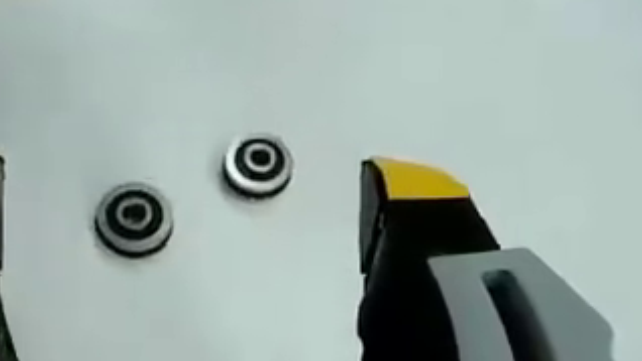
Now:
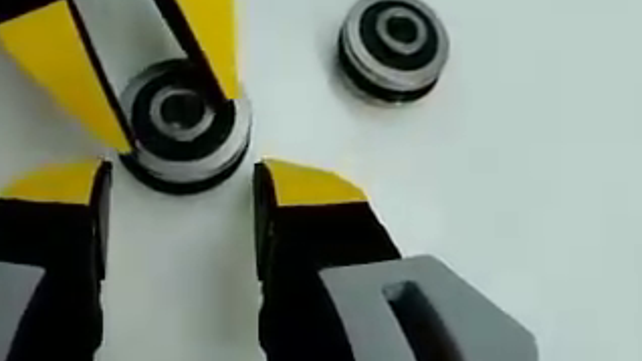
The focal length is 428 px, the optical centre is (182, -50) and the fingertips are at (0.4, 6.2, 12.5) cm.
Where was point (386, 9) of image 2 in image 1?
[251, 142]
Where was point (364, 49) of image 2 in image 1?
[235, 169]
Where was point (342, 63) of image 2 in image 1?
[223, 176]
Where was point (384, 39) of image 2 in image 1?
[248, 165]
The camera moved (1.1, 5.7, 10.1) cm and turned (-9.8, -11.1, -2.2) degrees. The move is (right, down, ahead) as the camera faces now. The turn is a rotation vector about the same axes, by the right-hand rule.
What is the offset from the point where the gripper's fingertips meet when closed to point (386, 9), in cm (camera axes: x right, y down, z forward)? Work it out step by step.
Match in image 1: (251, 142)
Lens distortion: too large to triangulate
Depth ≈ 14.4 cm
Right of the camera ≈ 7.5 cm
Down from the camera ≈ 2.1 cm
Offset = (right, down, depth) − fingertips = (7.5, 2.1, 14.4) − (0.4, 6.2, 12.5) = (7.1, -4.1, 1.9) cm
Would the fingertips close on that exact spot? no
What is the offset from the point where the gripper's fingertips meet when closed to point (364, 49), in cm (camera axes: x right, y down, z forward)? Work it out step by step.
Match in image 1: (235, 169)
Lens distortion: too large to triangulate
Depth ≈ 13.4 cm
Right of the camera ≈ 6.2 cm
Down from the camera ≈ 3.4 cm
Offset = (right, down, depth) − fingertips = (6.2, 3.4, 13.4) − (0.4, 6.2, 12.5) = (5.8, -2.8, 0.9) cm
Would the fingertips close on that exact spot? no
